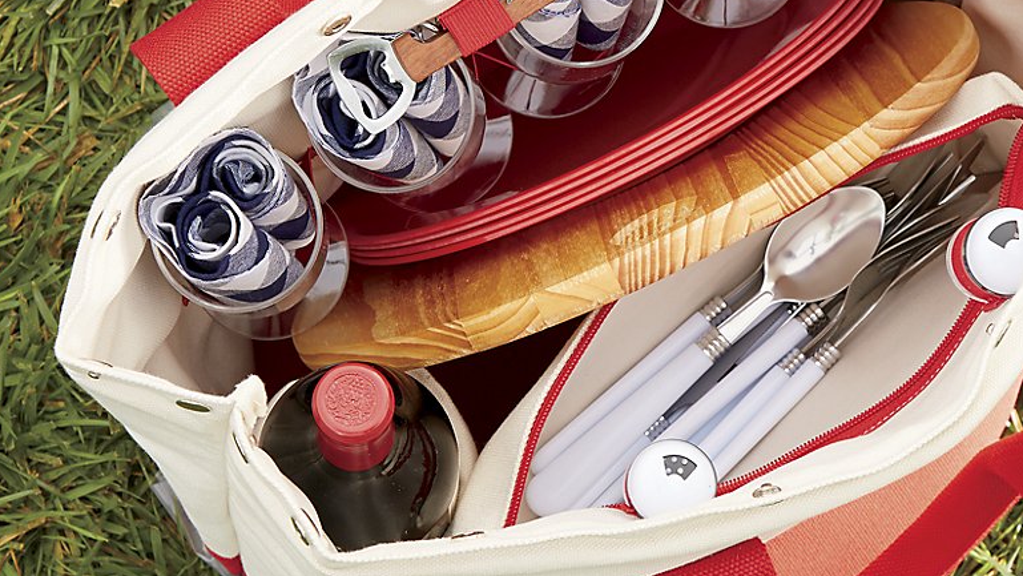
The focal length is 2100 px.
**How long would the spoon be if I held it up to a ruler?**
184 mm

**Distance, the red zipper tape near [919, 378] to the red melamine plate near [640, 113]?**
157 mm

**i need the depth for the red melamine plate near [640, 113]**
839 mm

